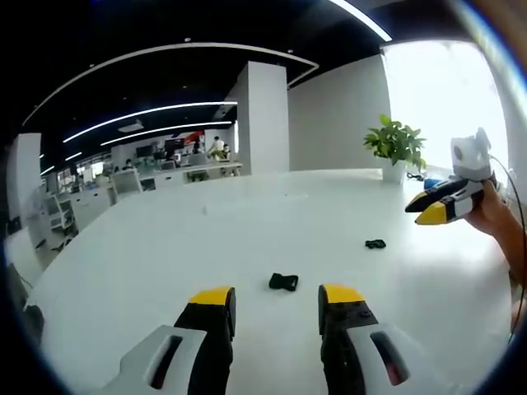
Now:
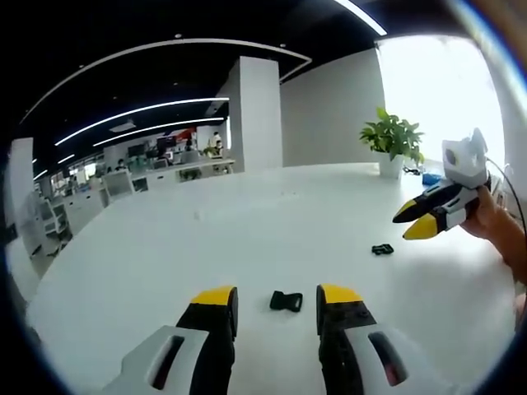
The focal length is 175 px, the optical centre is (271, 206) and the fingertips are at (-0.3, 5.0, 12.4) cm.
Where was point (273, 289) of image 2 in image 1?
[273, 272]
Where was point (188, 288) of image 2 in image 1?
[192, 284]
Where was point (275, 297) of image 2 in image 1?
[274, 278]
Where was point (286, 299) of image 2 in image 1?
[283, 280]
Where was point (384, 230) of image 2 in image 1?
[387, 228]
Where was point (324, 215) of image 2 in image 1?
[325, 214]
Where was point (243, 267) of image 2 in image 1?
[245, 262]
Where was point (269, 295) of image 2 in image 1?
[268, 277]
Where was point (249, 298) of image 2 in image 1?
[251, 280]
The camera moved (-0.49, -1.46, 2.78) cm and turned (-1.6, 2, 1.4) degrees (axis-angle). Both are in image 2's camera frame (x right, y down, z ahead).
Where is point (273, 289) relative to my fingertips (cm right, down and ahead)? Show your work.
Same point in image 1: (273, 272)
Lens distortion: too large to triangulate
Estimated depth ≈ 17.0 cm
Right of the camera ≈ 0.3 cm
Down from the camera ≈ 8.8 cm
Offset = (right, down, depth) - fingertips = (0.3, 8.8, 17.0) - (-0.3, 5.0, 12.4) = (0.6, 3.8, 4.6) cm
Would the fingertips close on that exact spot? no
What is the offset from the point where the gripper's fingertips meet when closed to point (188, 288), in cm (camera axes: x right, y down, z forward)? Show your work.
Same point in image 1: (192, 284)
Lens distortion: too large to triangulate
Estimated depth ≈ 16.9 cm
Right of the camera ≈ -9.5 cm
Down from the camera ≈ 9.4 cm
Offset = (right, down, depth) - fingertips = (-9.5, 9.4, 16.9) - (-0.3, 5.0, 12.4) = (-9.2, 4.4, 4.5) cm
Would the fingertips close on that exact spot? no
